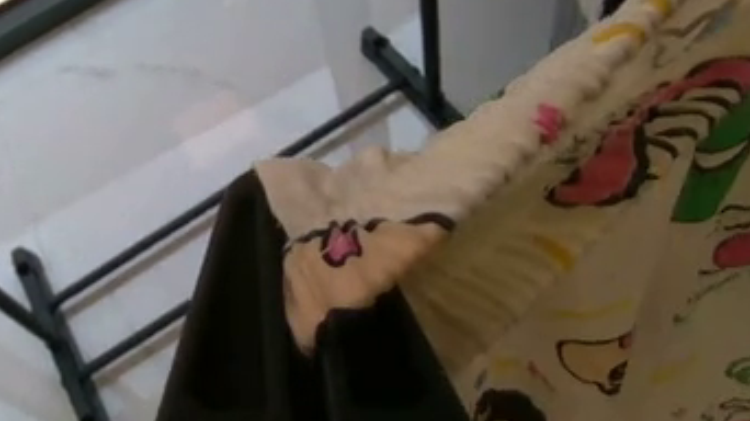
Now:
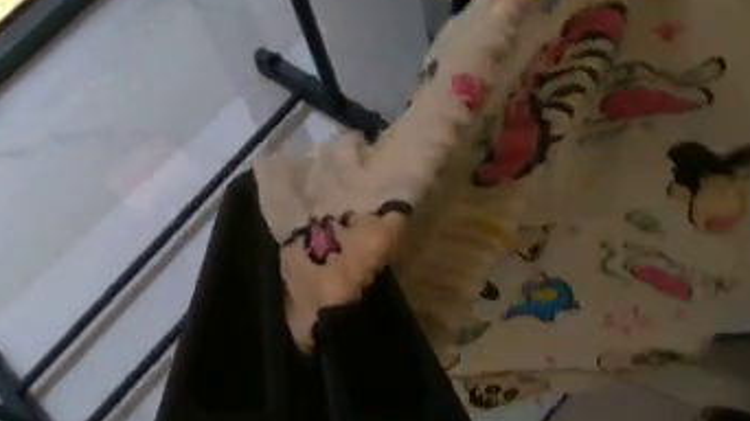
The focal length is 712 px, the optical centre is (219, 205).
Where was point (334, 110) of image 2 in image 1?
[429, 108]
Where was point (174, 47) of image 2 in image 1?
[280, 5]
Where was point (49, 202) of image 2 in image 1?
[120, 129]
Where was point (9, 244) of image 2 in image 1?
[72, 160]
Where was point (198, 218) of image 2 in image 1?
hidden
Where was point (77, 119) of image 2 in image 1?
[167, 54]
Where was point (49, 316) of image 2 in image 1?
[94, 240]
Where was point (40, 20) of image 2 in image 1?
out of view
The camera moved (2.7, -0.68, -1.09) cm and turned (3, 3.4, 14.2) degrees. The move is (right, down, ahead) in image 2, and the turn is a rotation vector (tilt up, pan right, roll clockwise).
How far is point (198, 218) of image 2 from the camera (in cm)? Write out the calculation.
Match in image 1: hidden, so can't triangulate
Depth by eye ≈ 98.9 cm
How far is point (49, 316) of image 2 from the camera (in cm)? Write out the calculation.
Match in image 1: (94, 240)
Lens distortion: small
With the camera's turn undone = (94, 240) rotated by (-3, -3.4, -14.2) degrees = (67, 313)
Disparity in x = 67 − 49 = 18 px
Pixels from centre = 67 − 219 = -152 px
Depth = (focal length × move right − pixels from centre × move ahead) / disparity = (712 × 2.7 − (-152) × (-1.09)) / 18 = (1922.4 − 165.68) / 18 = 1756.72 / 18 = 97.6 cm
